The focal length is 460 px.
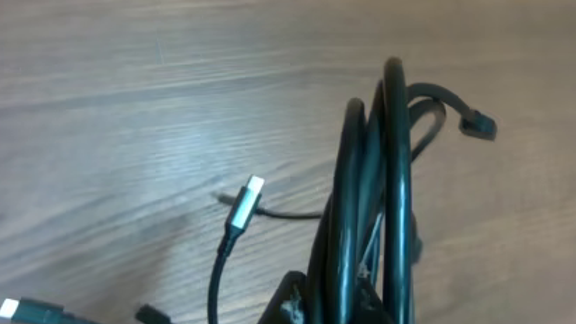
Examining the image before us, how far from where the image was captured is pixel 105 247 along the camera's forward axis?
41.9 centimetres

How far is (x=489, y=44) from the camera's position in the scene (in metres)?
0.603

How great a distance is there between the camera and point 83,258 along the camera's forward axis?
1.355 feet

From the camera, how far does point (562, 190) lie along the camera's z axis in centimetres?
59.5

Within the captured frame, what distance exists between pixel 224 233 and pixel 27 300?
165mm

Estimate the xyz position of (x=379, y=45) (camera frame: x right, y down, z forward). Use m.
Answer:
(0.112, -0.143, 0.546)

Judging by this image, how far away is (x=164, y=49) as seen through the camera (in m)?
0.465

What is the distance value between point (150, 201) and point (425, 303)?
311mm

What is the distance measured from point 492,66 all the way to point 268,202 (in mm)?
370

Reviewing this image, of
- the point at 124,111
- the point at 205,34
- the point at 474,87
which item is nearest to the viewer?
the point at 124,111

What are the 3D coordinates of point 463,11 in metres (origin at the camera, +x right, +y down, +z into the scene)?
(0.243, -0.208, 0.598)

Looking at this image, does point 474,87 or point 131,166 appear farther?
point 474,87

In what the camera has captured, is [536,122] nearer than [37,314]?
No

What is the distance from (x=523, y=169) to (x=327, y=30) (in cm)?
32.0

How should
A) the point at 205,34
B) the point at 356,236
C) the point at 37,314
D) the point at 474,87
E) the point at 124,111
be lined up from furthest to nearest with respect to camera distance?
the point at 474,87 → the point at 205,34 → the point at 124,111 → the point at 37,314 → the point at 356,236

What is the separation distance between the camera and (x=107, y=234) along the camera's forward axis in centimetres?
42.2

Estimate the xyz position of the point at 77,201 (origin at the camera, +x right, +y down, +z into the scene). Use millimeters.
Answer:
(-181, 33, 419)

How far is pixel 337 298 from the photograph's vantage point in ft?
0.278

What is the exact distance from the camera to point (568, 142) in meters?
0.617

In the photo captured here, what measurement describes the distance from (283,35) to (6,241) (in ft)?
1.062

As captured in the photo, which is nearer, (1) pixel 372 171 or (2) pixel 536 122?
(1) pixel 372 171

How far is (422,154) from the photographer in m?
0.536

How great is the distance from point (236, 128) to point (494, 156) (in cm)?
33.5
